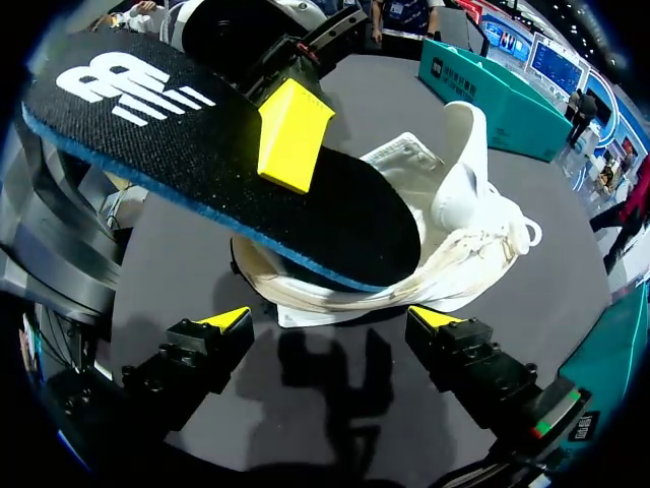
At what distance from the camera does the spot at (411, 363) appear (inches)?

6.2 inches

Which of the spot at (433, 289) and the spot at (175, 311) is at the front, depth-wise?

the spot at (433, 289)

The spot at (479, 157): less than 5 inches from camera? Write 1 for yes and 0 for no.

1

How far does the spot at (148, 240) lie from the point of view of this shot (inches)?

9.0 inches

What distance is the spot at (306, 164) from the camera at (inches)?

2.9 inches

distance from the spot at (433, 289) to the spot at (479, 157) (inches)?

3.3 inches

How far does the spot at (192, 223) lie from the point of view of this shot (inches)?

9.4 inches

